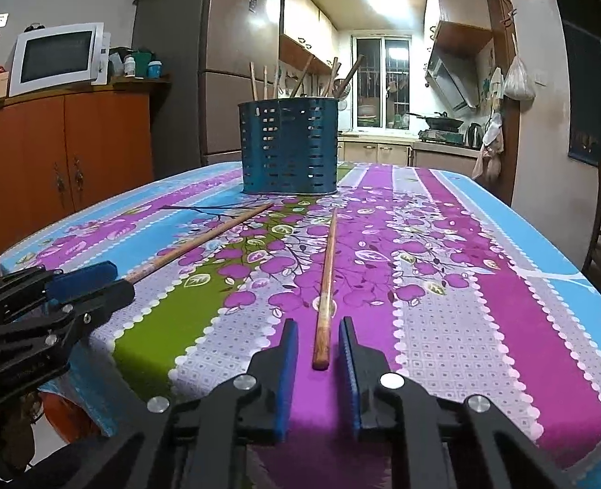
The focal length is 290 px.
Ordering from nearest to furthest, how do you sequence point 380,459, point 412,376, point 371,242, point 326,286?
point 380,459 < point 412,376 < point 326,286 < point 371,242

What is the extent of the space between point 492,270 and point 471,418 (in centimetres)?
16.8

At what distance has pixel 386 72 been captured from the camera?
3120 mm

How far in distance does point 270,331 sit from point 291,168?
29.5 cm

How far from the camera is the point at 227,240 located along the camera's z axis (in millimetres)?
252

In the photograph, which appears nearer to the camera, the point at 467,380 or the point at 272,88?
the point at 467,380

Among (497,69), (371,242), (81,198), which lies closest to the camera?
(371,242)

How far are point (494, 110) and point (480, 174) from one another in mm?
401

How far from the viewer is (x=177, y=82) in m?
0.988

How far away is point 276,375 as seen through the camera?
0.080m

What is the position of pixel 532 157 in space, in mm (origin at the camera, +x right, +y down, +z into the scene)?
(1223, -493, 1085)

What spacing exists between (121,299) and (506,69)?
177.6cm

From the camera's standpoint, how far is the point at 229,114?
109.3cm

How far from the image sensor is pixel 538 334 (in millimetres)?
112

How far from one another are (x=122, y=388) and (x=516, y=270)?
285mm

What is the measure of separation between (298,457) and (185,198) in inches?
16.53

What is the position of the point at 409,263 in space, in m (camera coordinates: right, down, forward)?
(0.080, 0.013, 0.199)

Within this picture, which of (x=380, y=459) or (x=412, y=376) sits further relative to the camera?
(x=412, y=376)

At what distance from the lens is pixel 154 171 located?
1.199 meters

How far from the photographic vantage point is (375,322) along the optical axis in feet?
0.456

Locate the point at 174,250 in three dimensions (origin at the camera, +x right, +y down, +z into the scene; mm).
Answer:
(-106, 4, 223)

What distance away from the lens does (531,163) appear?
1.100 m

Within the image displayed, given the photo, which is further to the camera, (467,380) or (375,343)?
(375,343)
